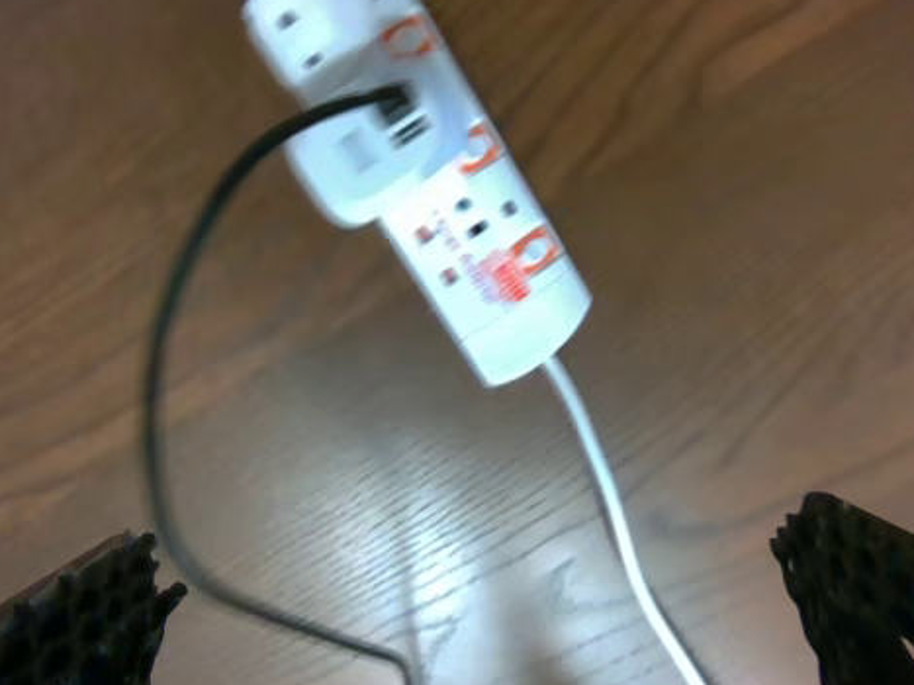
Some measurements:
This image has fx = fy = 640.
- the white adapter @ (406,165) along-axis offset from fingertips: 7.2 in
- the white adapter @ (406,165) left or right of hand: left
